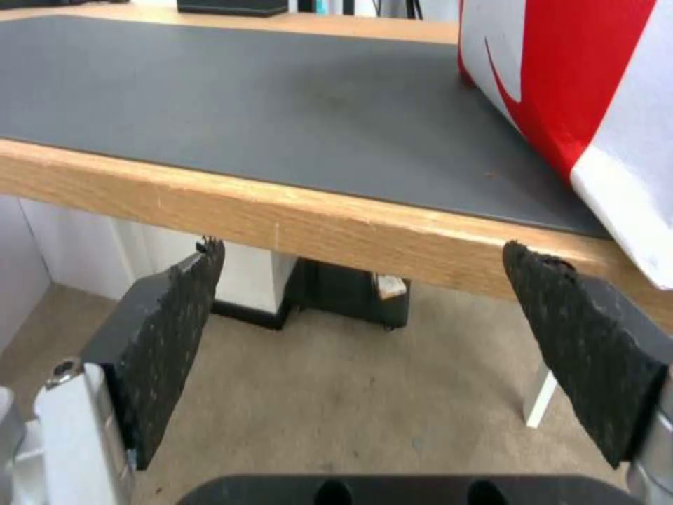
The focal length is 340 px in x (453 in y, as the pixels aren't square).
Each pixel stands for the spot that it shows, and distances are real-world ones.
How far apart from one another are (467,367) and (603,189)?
1.06m

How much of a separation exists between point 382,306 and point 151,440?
3.788 ft

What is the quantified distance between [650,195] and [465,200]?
0.256 ft

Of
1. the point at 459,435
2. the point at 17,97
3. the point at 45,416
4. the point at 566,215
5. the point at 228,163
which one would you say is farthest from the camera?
the point at 459,435

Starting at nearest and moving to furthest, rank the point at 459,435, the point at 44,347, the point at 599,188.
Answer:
1. the point at 599,188
2. the point at 459,435
3. the point at 44,347

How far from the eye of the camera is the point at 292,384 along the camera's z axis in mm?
1058

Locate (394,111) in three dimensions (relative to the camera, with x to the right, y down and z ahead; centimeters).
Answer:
(5.0, -9.3, 29.6)

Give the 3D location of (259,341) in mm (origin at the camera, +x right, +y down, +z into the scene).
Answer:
(-265, 223, 1171)

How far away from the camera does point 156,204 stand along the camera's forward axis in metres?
0.22

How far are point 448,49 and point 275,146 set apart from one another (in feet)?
1.20

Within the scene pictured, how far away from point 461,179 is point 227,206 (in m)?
0.14

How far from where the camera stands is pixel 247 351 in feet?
3.75

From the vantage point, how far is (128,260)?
1.15 m

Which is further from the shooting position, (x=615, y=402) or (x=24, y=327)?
(x=24, y=327)

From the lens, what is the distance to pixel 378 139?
25.0cm

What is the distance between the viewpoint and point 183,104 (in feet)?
0.97

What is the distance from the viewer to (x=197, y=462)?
0.91 metres

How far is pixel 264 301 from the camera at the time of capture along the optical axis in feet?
3.98

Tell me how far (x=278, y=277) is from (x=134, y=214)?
0.98 meters

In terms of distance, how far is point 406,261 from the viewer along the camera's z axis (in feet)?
0.62

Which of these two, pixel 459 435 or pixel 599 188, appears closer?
pixel 599 188

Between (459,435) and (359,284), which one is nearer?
(459,435)

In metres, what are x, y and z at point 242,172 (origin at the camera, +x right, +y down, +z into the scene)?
(-0.059, -0.038, 0.212)
